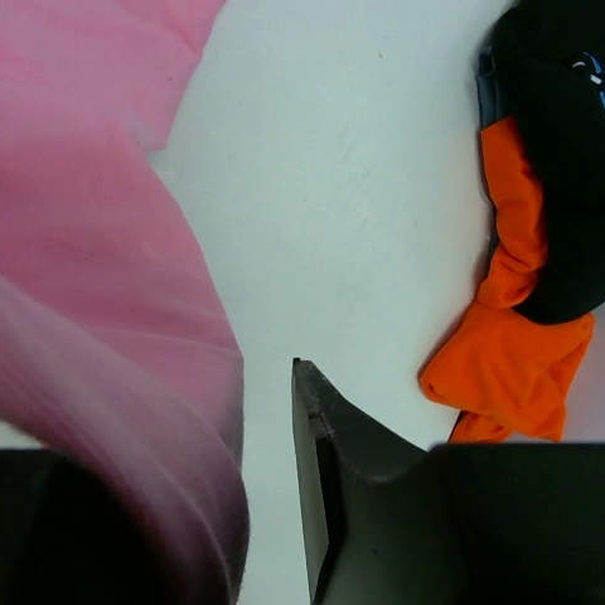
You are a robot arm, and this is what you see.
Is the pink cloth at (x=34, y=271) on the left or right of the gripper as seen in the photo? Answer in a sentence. In this image, the pink cloth at (x=34, y=271) sits on the gripper's left.
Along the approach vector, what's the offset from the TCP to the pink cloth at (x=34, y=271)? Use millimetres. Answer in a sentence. Projected onto the approach axis, the distance from the fingertips to the pink cloth at (x=34, y=271) comes to 77 mm.
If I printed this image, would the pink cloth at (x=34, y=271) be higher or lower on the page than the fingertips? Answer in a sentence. In the image, the pink cloth at (x=34, y=271) appears higher than the fingertips.
